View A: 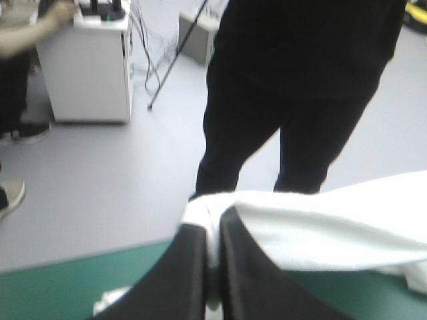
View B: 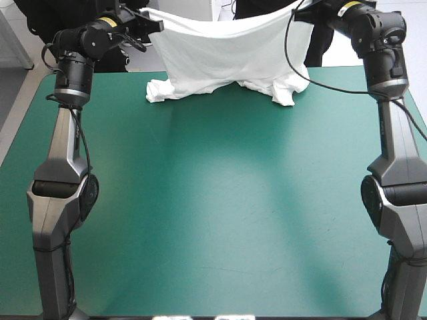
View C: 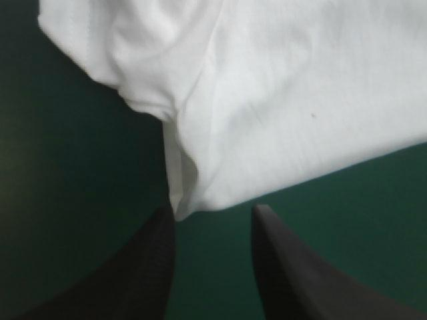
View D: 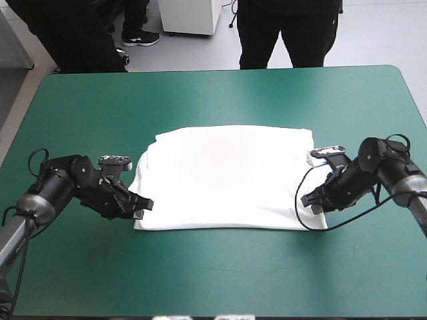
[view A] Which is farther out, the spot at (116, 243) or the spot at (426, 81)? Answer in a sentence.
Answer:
Given the spot at (116, 243) and the spot at (426, 81), the farther one from the lens is the spot at (426, 81).
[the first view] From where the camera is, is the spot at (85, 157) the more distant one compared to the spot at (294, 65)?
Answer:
yes
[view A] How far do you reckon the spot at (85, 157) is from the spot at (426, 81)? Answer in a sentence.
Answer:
The real-world distance between the spot at (85, 157) and the spot at (426, 81) is approximately 2.44 m.
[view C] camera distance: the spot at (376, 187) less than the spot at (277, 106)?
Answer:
no
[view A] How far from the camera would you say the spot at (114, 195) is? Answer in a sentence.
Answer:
From the look of it, the spot at (114, 195) is 1.44 m from the camera.
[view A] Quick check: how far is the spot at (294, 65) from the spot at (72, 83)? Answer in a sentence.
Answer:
The direct distance between the spot at (294, 65) and the spot at (72, 83) works out to 1.30 m.
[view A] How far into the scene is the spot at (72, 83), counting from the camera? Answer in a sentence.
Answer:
The distance from the camera to the spot at (72, 83) is 1.63 m.
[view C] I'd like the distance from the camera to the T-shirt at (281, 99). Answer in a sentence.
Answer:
The distance between the camera and the T-shirt at (281, 99) comes out to 0.17 m.
